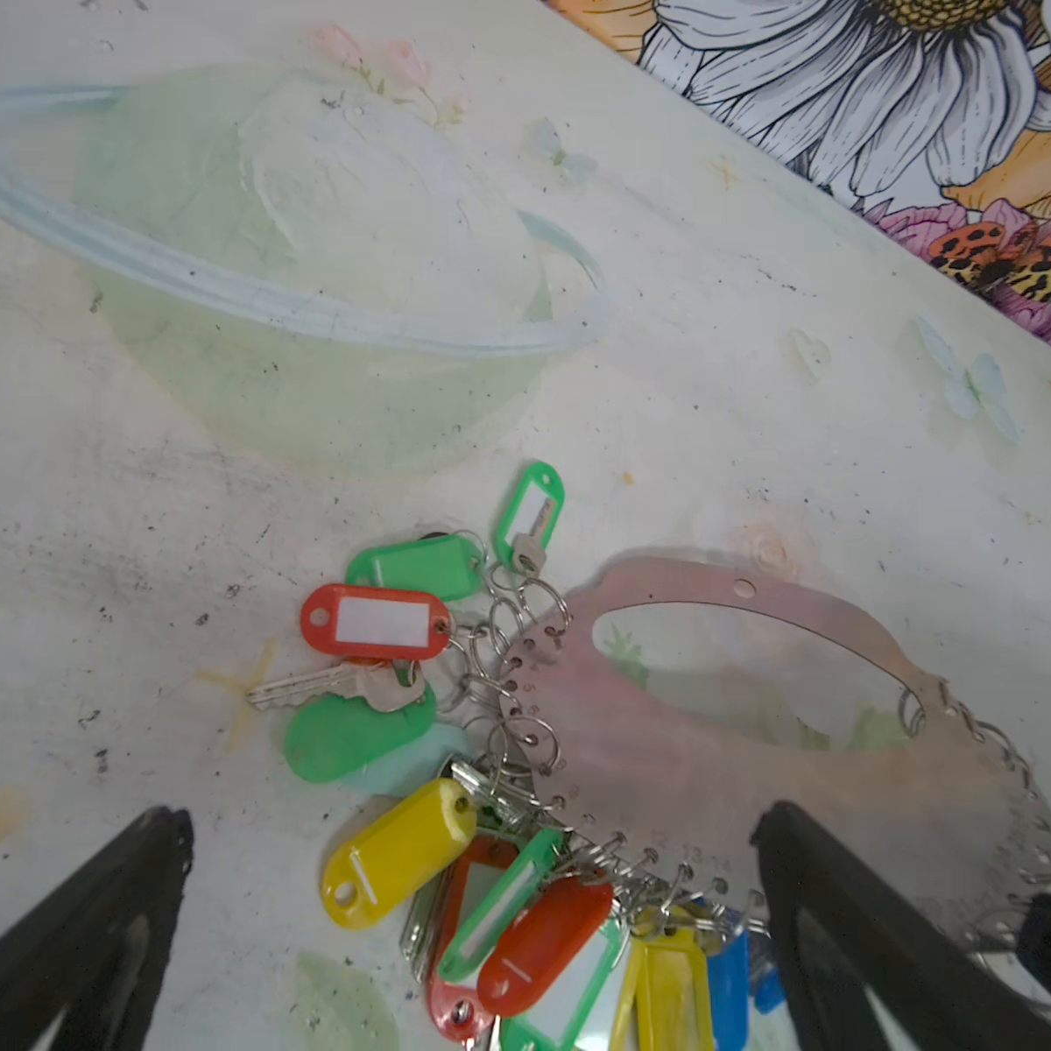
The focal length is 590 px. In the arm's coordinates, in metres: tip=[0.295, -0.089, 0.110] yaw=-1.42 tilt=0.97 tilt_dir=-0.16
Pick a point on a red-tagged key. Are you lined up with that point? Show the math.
Red-tagged key: pixel (358, 622)
Where the gripper would land if lowered straight down: (334, 829)
Offset right in the picture ~ 0.002 m
Offset up in the picture ~ 0.057 m
Picture right, in the arm's axes = (cos(yaw), sin(yaw)) = (cos(-1.42), sin(-1.42)) = (0.150, -0.989)
Picture up, in the arm's axes = (-sin(yaw), cos(yaw)) = (0.989, 0.150)
Move = offset right * picture right + offset up * picture up = 0.002 * (0.150, -0.989) + 0.057 * (0.989, 0.150) = (0.057, 0.007) m
Goal = tip + move = (0.295, -0.089) + (0.057, 0.007) = (0.352, -0.082) m
Distance to move = sqrt(0.057**2 + 0.007**2) = 0.057 m
Lined up (within 0.02 m)? 0.057 >= 0.02, so no
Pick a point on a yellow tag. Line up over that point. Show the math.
Yellow tag: pixel (411, 844)
Where the gripper would land if lowered straight down: (334, 829)
Offset right in the picture ~ 0.020 m
Offset up in the picture ~ -0.003 m
Picture right, in the arm's axes = (cos(yaw), sin(yaw)) = (cos(-1.42), sin(-1.42)) = (0.150, -0.989)
Picture up, in the arm's axes = (-sin(yaw), cos(yaw)) = (0.989, 0.150)
Move = offset right * picture right + offset up * picture up = 0.020 * (0.150, -0.989) + (-0.003) * (0.989, 0.150) = (0.000, -0.020) m
Goal = tip + move = (0.295, -0.089) + (0.000, -0.020) = (0.295, -0.109) m
Distance to move = sqrt(0.000**2 + (-0.020)**2) = 0.02000 m
Already lined up (within 0.02 m)? 0.02000 >= 0.02, so no
